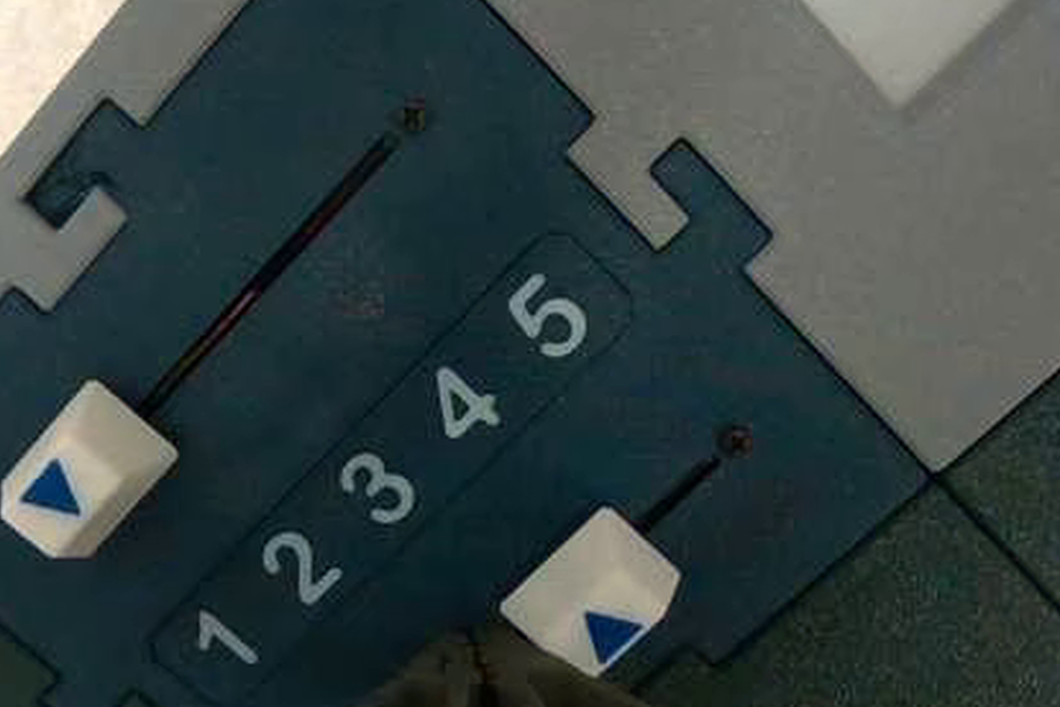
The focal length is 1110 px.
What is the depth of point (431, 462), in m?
0.14
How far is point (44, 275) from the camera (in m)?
0.13
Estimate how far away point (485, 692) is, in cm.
12.3
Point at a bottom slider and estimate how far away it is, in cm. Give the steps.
Location: (592, 595)
Edge pixels: (551, 555), (638, 642)
Span in pixels = √((638 - 551)² + (642 - 555)²) = 123 px
Physical span ≈ 1.5 cm
Distance from the camera = focal length · physical span / span in pixels = 1110 · 1.5 / 123 = 13.5 cm
